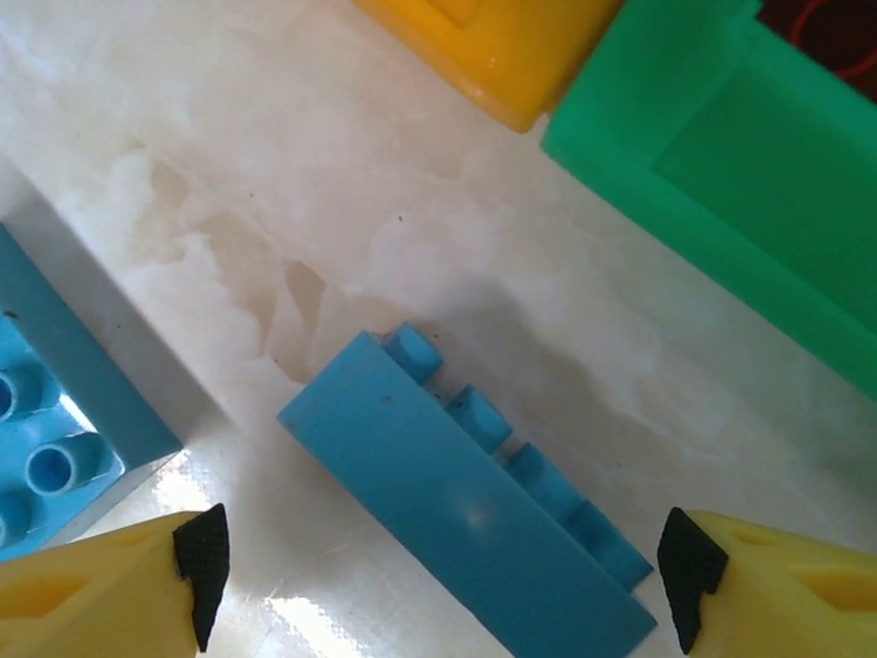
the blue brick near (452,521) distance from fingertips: 0.014m
